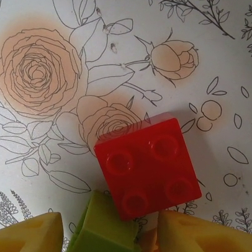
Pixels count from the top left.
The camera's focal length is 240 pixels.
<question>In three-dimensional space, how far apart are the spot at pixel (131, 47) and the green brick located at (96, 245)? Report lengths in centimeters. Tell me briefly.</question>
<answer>Looks like 7.6 cm.</answer>
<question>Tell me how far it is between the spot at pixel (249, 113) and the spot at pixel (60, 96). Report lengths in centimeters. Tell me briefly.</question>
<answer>About 7.9 cm.</answer>
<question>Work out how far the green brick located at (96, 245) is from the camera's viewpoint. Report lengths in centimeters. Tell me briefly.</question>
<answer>The camera is 8.1 cm from the green brick located at (96, 245).</answer>
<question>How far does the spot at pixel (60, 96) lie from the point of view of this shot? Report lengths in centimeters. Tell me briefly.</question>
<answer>It's about 10.3 cm away.</answer>
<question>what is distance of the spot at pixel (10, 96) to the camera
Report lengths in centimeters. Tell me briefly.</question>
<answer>Depth: 10.2 cm.</answer>
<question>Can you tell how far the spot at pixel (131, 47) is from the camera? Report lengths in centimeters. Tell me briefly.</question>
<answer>The spot at pixel (131, 47) sits about 10.0 cm away.</answer>
